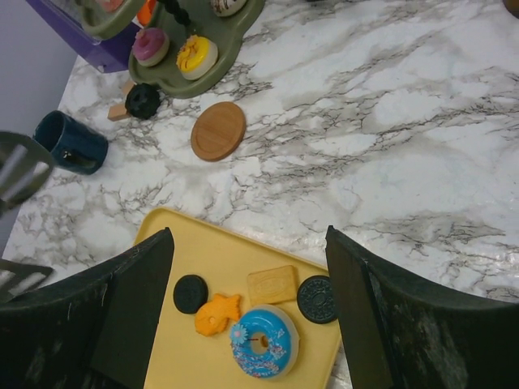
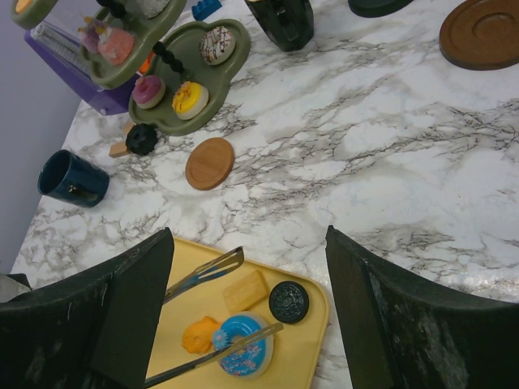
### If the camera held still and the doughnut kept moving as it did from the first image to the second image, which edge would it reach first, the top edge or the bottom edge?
the top edge

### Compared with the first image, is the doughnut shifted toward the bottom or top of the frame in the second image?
top

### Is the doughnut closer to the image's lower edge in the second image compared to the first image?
no

